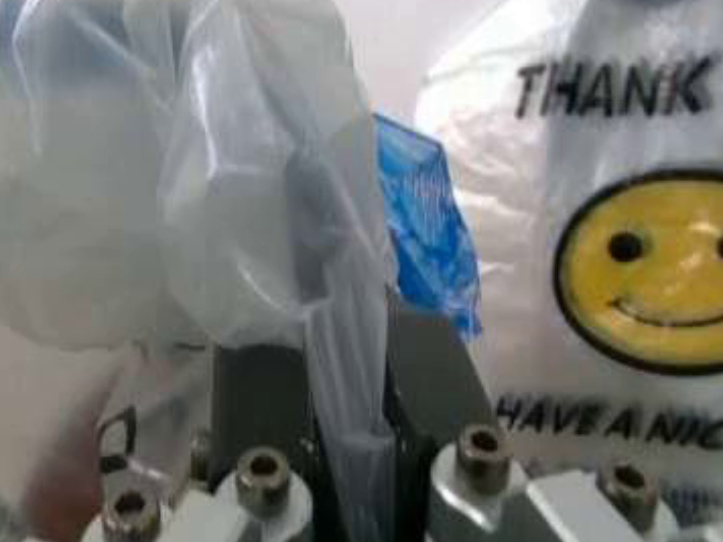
1. Tell me which of the point at (531, 57) and the point at (419, 411) sits nearer to the lens.
A: the point at (419, 411) B: the point at (531, 57)
A
2. The point at (490, 55) to the point at (531, 57), how far?
A: 1.0 inches B: 0.5 inches C: 0.3 inches D: 2.1 inches
A
3. So how far away from us is the point at (378, 65) in this picture?
A: 9.7 inches B: 18.9 inches C: 36.9 inches
B
4. How far off is the point at (561, 307) from whoever took this picture?
A: 5.6 inches B: 27.6 inches C: 9.6 inches D: 16.2 inches
D
5. How far apart are the point at (561, 307) and the point at (543, 429) in real space, point to point?
A: 1.4 inches B: 2.3 inches C: 0.6 inches D: 0.9 inches
B
6. Tell me the distance between the camera and the point at (549, 68).
A: 7.5 inches B: 16.3 inches C: 35.4 inches
B
7. Can you tell if the point at (543, 429) is more than 41 inches away from the camera?
A: Yes B: No
B
